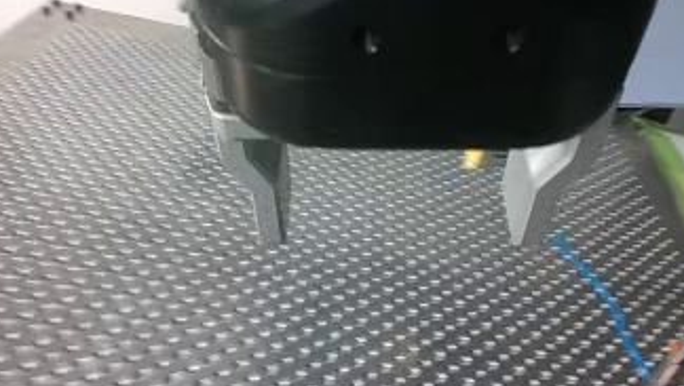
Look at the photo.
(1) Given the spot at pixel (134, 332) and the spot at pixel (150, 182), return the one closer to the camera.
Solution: spot at pixel (134, 332)
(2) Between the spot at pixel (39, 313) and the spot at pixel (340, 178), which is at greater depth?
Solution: spot at pixel (340, 178)
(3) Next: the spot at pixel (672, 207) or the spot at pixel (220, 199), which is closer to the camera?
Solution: spot at pixel (220, 199)
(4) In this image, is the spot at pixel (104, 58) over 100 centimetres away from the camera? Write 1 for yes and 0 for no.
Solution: 0
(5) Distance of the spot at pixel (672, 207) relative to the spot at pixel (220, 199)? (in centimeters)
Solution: 49.5
